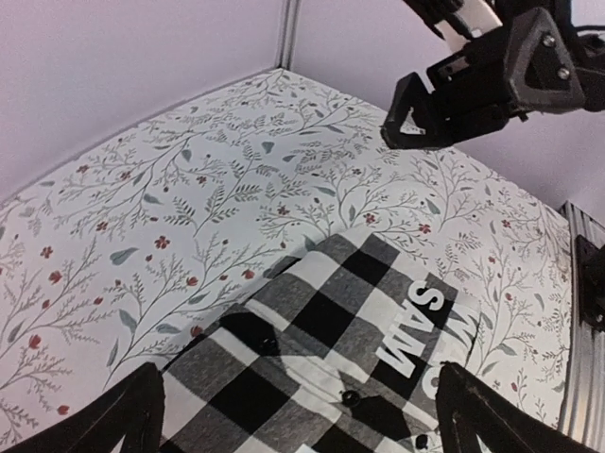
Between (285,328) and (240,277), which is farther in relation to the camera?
(240,277)

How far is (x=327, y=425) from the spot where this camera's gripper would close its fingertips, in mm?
127

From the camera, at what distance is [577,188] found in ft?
1.611

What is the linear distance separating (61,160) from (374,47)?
0.622 meters

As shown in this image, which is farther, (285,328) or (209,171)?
(209,171)

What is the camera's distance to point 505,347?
28.6 centimetres

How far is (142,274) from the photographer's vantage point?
29.1 centimetres

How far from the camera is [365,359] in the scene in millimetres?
222

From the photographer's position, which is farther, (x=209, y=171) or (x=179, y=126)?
(x=179, y=126)

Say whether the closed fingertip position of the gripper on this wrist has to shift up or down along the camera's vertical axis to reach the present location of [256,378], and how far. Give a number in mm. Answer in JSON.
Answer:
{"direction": "down", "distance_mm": 56}

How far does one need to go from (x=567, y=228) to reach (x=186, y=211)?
63.4 centimetres

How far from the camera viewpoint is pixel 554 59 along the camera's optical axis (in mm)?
130

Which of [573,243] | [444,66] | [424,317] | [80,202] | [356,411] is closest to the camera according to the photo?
[356,411]

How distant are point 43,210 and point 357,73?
64.5 centimetres

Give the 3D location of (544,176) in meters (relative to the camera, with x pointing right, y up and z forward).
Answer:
(0.505, 0.093, 0.527)

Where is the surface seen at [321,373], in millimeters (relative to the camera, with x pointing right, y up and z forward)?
(16, -107, 210)

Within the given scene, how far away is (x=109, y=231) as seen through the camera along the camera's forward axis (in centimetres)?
31.8

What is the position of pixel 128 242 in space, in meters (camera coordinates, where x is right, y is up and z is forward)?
(-0.184, -0.022, 0.313)

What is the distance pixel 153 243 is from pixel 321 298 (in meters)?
0.188

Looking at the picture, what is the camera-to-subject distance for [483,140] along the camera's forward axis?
57.1 centimetres

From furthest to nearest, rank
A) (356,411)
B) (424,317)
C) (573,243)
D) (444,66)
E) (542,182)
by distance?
1. (542,182)
2. (573,243)
3. (424,317)
4. (444,66)
5. (356,411)

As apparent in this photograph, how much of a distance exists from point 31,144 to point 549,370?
72.8 centimetres

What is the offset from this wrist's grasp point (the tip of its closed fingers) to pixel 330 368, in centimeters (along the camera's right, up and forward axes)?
(2.2, -5.3, 12.0)

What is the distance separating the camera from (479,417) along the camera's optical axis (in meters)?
0.065

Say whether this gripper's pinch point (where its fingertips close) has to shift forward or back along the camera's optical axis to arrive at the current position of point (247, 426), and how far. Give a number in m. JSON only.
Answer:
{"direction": "forward", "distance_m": 0.084}

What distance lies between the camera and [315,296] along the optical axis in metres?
0.257

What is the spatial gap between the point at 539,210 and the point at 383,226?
0.345m
